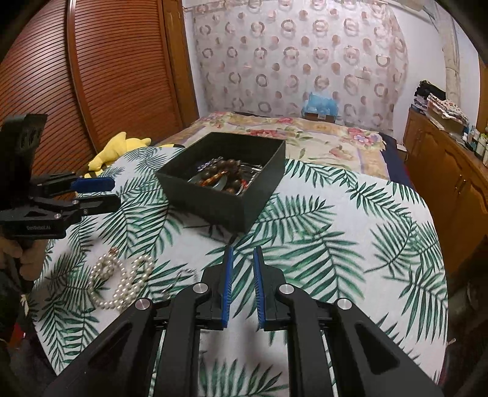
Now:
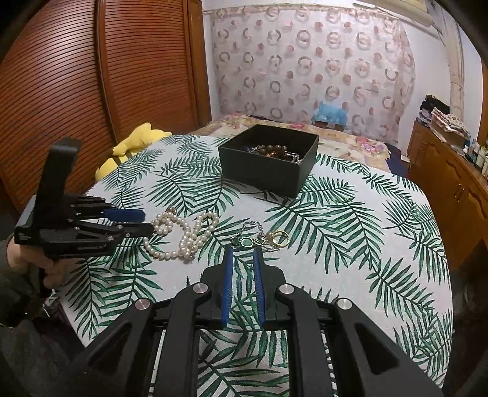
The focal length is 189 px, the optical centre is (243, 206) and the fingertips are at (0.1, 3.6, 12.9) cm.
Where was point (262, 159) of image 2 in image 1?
[198, 190]
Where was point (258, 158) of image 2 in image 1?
[194, 188]
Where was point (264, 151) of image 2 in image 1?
[215, 168]
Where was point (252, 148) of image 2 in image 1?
[203, 165]
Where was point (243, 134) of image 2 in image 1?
[194, 146]
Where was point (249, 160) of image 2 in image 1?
[185, 189]
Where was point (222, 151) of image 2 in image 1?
[159, 177]
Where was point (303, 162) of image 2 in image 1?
[253, 186]
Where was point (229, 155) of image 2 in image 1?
[166, 183]
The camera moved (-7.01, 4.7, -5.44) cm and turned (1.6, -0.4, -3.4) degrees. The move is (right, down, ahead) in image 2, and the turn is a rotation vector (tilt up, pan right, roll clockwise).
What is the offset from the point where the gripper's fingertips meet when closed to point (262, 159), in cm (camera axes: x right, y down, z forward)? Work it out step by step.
Match in image 1: (198, 190)
Lens distortion: small
Without the rotation = (198, 190) rotated by (-1.6, 0.4, 3.4) degrees = (200, 193)
Shift in x = 200 - 262 = -62 px
Pixels from centre = 200 - 243 = -43 px
Depth = (focal length × move right - pixels from centre × move ahead) / shift = (189 × (-7.01) - (-43) × (-5.44)) / (-62) = (-1324.89 - 233.92) / (-62) = -1558.81 / (-62) = 25.1 cm
Right of the camera = (x - centre x) × depth / focal length = (262 - 243) × 25.1 / 189 = 2.5 cm
Down from the camera = (y - centre y) × depth / focal length = (159 - 206) × 25.1 / 189 = -6.2 cm
Offset = (right, down, depth) - fingertips = (2.5, -6.2, 25.1) - (0.1, 3.6, 12.9) = (2.4, -9.8, 12.2) cm
If I closed now, would that point be between the fingertips? no
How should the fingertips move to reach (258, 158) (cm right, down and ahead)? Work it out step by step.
Match in image 1: (194, 188)
Lens distortion: small
Without the rotation = (194, 188) rotated by (-1.6, 0.4, 3.4) degrees = (197, 191)
Shift in x = 197 - 258 = -61 px
Pixels from centre = 197 - 243 = -46 px
Depth = (focal length × move right - pixels from centre × move ahead) / shift = (189 × (-7.01) - (-46) × (-5.44)) / (-61) = (-1324.89 - 250.24) / (-61) = -1575.13 / (-61) = 25.8 cm
Right of the camera = (x - centre x) × depth / focal length = (258 - 243) × 25.8 / 189 = 2.0 cm
Down from the camera = (y - centre y) × depth / focal length = (158 - 206) × 25.8 / 189 = -6.6 cm
Offset = (right, down, depth) - fingertips = (2.0, -6.6, 25.8) - (0.1, 3.6, 12.9) = (1.9, -10.2, 12.9) cm
If I closed now, would that point be between the fingertips? no
